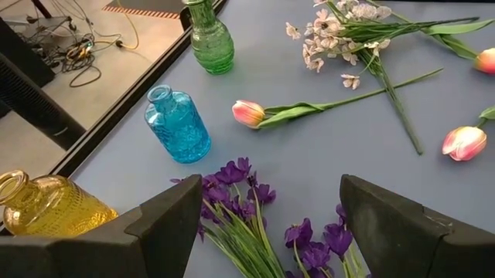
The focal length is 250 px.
1. With a depth crop keeping only points closer than some threshold, which of the purple bloom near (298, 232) or the green vase near (212, 42) could be kept while the other is removed?
the purple bloom
2. Which side of the gripper, left or right, faces toward the green vase near (212, 42) in the camera image?
left
3. Suppose the purple bloom stays put and the blue vase near (172, 116) is blown toward it. Would the blue vase near (172, 116) drift to the right in the photo?
yes
4. To help a person at the camera spot the blue vase near (172, 116), should I tell them it's left or right of the purple bloom?
left
5. If the purple bloom and the green vase near (212, 42) swapped places, would the purple bloom look bigger to the camera afterward?
no
6. Without any mirroring error, which side of the gripper does the green vase near (212, 42) show up on in the camera image, left or right?
left
